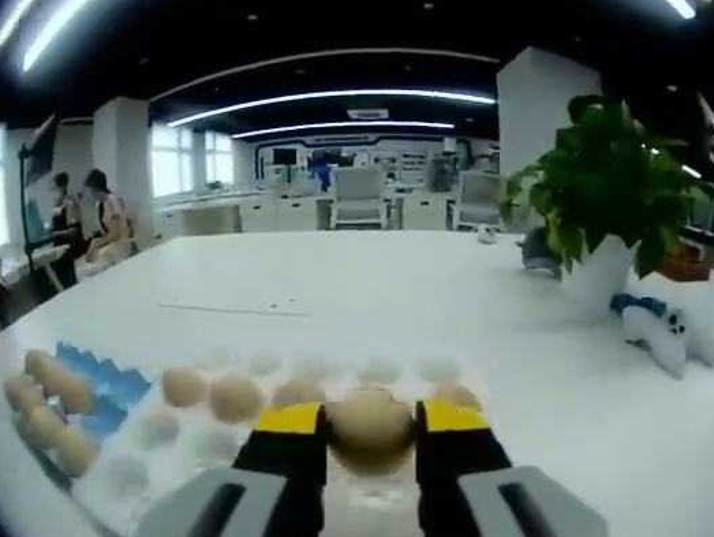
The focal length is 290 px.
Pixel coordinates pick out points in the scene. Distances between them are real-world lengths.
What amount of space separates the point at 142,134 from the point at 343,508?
16.483ft

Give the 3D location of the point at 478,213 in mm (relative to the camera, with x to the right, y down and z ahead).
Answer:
(1088, -495, 2388)

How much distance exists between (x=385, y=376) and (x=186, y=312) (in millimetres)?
348

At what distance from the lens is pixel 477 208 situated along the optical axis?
2385 mm

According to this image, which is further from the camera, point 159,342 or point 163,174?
point 163,174

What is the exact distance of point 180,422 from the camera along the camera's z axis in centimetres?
16.0

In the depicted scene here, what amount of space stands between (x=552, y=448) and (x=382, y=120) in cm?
590.6

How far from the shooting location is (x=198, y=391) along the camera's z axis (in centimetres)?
18.5

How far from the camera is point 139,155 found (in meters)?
3.208

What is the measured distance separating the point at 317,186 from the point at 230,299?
7.877 feet

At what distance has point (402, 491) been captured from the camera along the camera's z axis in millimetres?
119

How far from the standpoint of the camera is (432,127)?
514.1 centimetres

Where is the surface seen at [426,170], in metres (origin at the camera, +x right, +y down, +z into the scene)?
(0.790, -1.132, 3.093)

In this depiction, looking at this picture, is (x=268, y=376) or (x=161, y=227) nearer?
(x=268, y=376)

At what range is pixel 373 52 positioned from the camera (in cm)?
300.2

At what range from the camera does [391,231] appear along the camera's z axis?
94.2 centimetres

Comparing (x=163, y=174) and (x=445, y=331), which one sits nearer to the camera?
(x=445, y=331)
